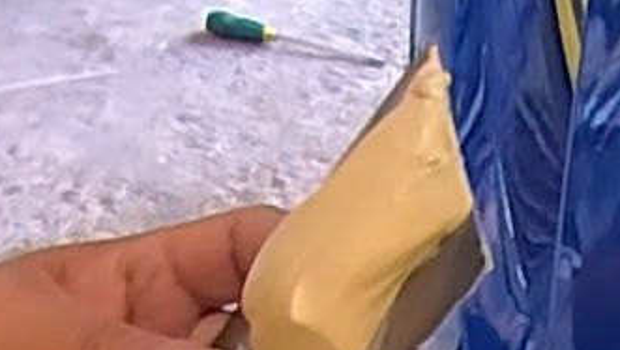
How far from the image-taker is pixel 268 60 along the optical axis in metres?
1.365

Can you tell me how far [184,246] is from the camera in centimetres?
26.1

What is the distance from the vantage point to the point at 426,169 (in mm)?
190

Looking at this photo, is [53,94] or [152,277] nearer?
[152,277]

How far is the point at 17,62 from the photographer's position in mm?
1446

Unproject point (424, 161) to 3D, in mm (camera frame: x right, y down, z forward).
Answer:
(20, -2, 192)

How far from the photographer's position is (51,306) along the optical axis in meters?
0.253

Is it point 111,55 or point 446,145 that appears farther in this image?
point 111,55

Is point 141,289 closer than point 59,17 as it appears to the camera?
Yes

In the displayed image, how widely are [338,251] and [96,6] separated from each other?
4.324 feet

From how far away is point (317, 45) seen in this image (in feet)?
4.503

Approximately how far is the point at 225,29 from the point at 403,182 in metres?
1.234

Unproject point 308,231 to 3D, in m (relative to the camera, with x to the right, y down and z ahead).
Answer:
(0.000, 0.010, 0.196)

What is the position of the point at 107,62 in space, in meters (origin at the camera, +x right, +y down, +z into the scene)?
(-0.246, -0.137, 1.365)

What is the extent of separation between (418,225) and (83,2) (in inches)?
52.37

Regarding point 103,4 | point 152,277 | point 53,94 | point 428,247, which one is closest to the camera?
point 428,247

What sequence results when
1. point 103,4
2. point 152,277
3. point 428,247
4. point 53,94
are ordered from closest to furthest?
point 428,247, point 152,277, point 53,94, point 103,4

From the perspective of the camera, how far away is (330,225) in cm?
19.2

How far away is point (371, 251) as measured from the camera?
0.606ft

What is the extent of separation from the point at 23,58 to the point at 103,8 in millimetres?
122

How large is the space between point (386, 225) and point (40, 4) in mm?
1363

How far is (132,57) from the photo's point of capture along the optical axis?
137.2 cm
